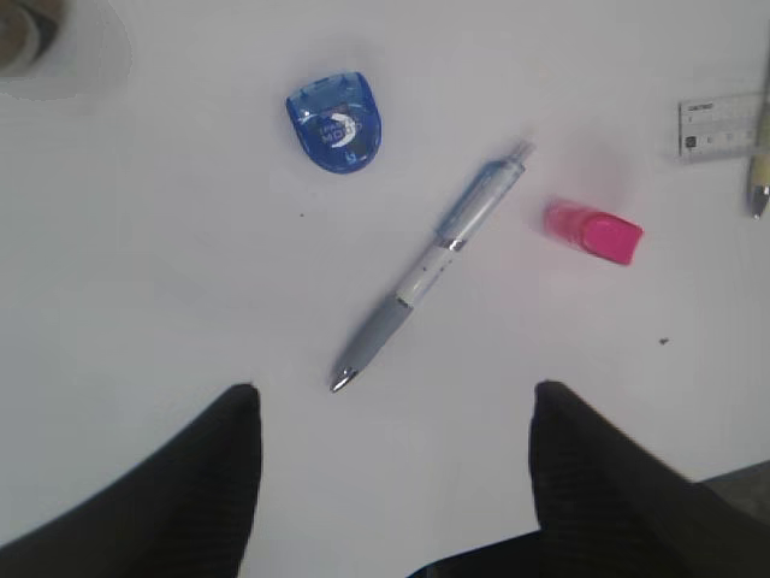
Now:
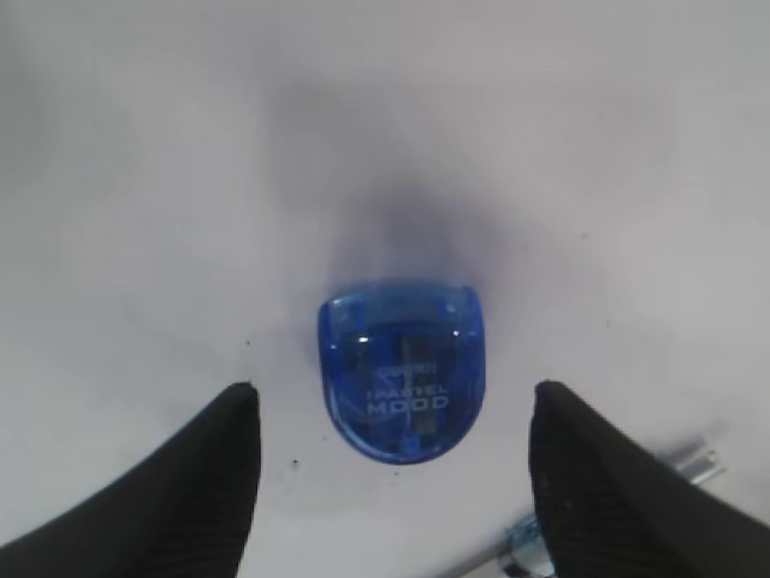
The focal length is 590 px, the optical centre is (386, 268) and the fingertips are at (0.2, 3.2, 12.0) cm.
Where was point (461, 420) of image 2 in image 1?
[373, 138]
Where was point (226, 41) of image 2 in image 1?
out of view
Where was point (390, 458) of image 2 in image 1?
[343, 170]
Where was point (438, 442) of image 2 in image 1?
[365, 153]
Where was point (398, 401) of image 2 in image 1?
[337, 132]
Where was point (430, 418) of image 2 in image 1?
[356, 140]
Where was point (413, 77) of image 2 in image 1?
out of view
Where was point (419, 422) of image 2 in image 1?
[351, 143]
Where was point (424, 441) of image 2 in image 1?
[357, 154]
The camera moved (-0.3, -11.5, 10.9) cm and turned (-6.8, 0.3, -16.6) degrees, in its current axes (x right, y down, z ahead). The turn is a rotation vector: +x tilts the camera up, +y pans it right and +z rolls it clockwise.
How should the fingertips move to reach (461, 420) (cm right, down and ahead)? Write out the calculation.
In image 1: (373, 138)
Lens distortion: small
With the camera's turn undone = (373, 138) rotated by (6.8, -0.3, 16.6) degrees = (419, 65)
Parallax in y = 65 − 420 = -355 px
Pixels from centre = 65 − 268 = -203 px
Depth = (focal length × move down − pixels from centre × move ahead) / parallax = (590 × (-11.5) − (-203) × 10.9) / (-355) = (-6785 − (-2212.7)) / (-355) = -4572.3 / (-355) = 12.9 cm
Right of the camera = (x − centre x) × depth / focal length = (461 − 386) × 12.9 / 590 = 1.6 cm
Down from the camera = (y − centre y) × depth / focal length = (420 − 268) × 12.9 / 590 = 3.3 cm
From the fingertips = (right, down, depth) − fingertips = (1.6, 3.3, 12.9) − (0.2, 3.2, 12.0) = (1.4, 0.1, 0.9) cm
If I closed now, would that point be between the fingertips? maybe
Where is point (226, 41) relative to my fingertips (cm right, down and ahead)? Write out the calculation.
In image 1: out of view, so can't triangulate
Estimated depth ≈ 11.7 cm
Right of the camera = (x − centre x) × depth / focal length = (226 − 386) × 11.7 / 590 = -3.2 cm
Down from the camera = (y − centre y) × depth / focal length = (41 − 268) × 11.7 / 590 = -4.5 cm
From the fingertips = (right, down, depth) − fingertips = (-3.2, -4.5, 11.7) − (0.2, 3.2, 12.0) = (-3.4, -7.7, -0.3) cm
If I closed now, would that point be between the fingertips? no
